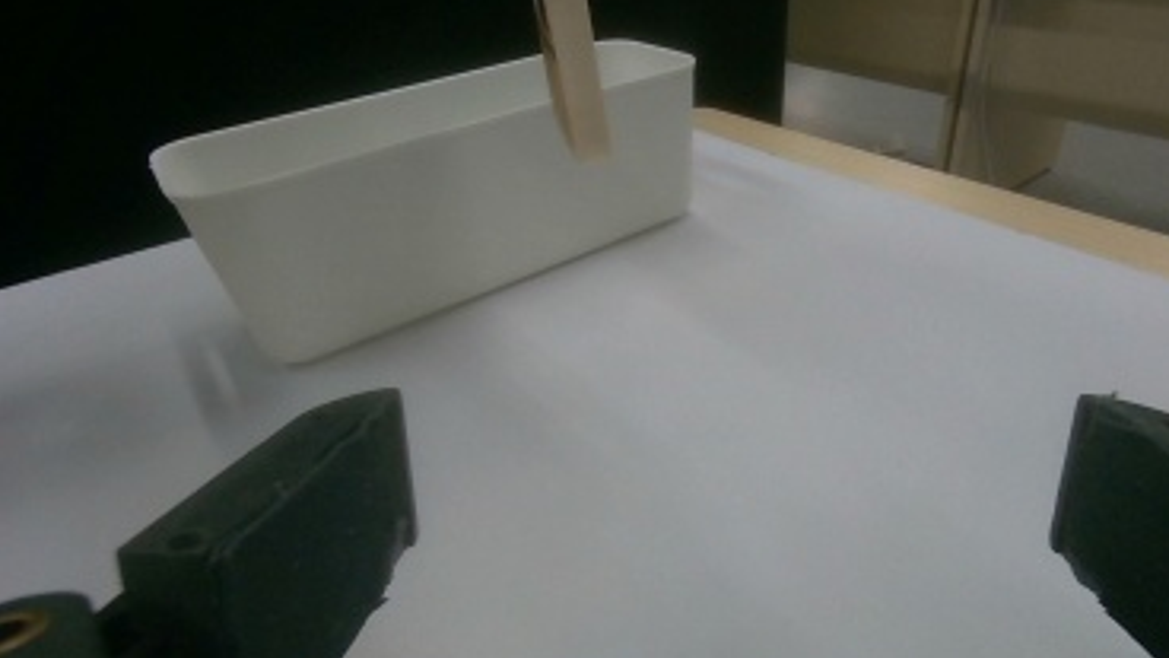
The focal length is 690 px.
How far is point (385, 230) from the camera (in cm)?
33.3
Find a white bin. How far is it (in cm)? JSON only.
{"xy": [382, 201], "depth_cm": 32.5}
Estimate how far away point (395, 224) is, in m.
0.334
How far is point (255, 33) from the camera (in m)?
0.762
